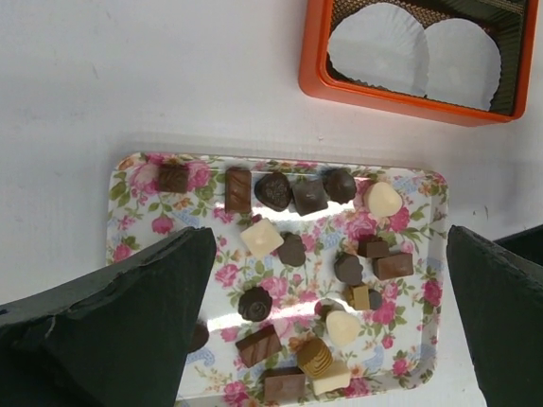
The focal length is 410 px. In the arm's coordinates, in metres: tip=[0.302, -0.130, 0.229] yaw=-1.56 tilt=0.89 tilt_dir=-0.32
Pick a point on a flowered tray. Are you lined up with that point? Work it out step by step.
Flowered tray: pixel (391, 357)
Where the gripper would land if lowered straight down: (240, 194)
Gap right in the picture ≈ 0.146 m
Gap up in the picture ≈ -0.167 m
Picture right, in the arm's axes = (cos(yaw), sin(yaw)) = (cos(-1.56), sin(-1.56)) = (0.011, -1.000)
Picture up, in the arm's axes = (-sin(yaw), cos(yaw)) = (1.000, 0.011)
Move = gap right × picture right + gap up × picture up = 0.146 × (0.011, -1.000) + (-0.167) × (1.000, 0.011) = (-0.165, -0.148) m
Target = tip + move = (0.302, -0.130) + (-0.165, -0.148) = (0.137, -0.278) m
Distance to move = √((-0.165)² + (-0.148)²) = 0.222 m
Lined up (within 0.02 m)? 0.222 ≥ 0.02, so no
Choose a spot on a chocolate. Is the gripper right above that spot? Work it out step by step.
Chocolate: pixel (273, 189)
Where the gripper would land if lowered straight down: (240, 194)
Gap right in the picture ≈ 0.027 m
Gap up in the picture ≈ 0.003 m
Picture right, in the arm's axes = (cos(yaw), sin(yaw)) = (cos(-1.56), sin(-1.56)) = (0.011, -1.000)
Picture up, in the arm's axes = (-sin(yaw), cos(yaw)) = (1.000, 0.011)
Move = gap right × picture right + gap up × picture up = 0.027 × (0.011, -1.000) + 0.003 × (1.000, 0.011) = (0.003, -0.027) m
Target = tip + move = (0.302, -0.130) + (0.003, -0.027) = (0.305, -0.157) m
Distance to move = √(0.003² + (-0.027)²) = 0.027 m
Lined up (within 0.02 m)? 0.027 ≥ 0.02, so no
